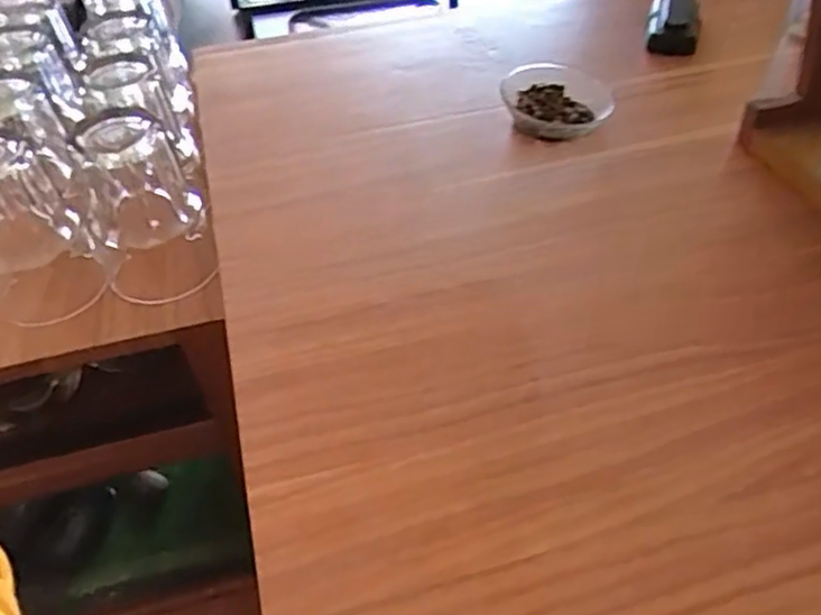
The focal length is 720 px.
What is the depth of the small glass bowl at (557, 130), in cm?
65.0
